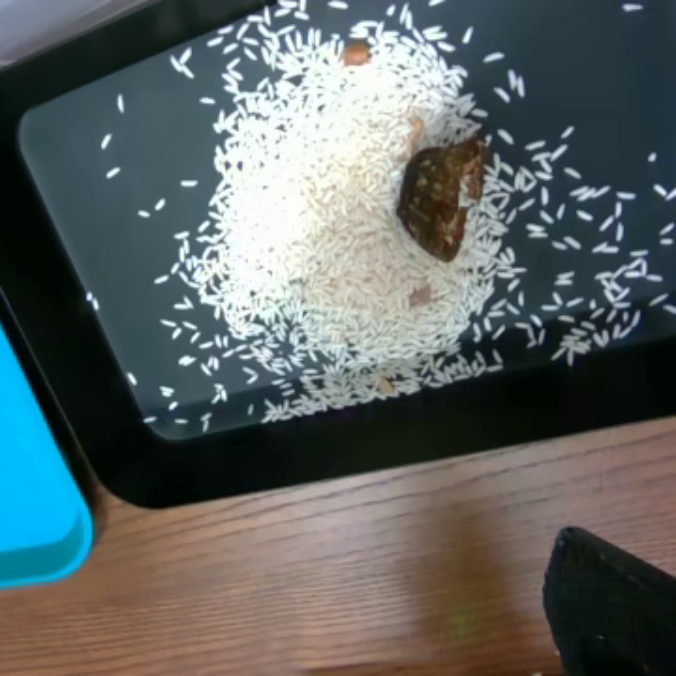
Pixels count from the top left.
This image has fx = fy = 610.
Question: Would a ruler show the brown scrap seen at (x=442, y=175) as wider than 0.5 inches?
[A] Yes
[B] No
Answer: [A]

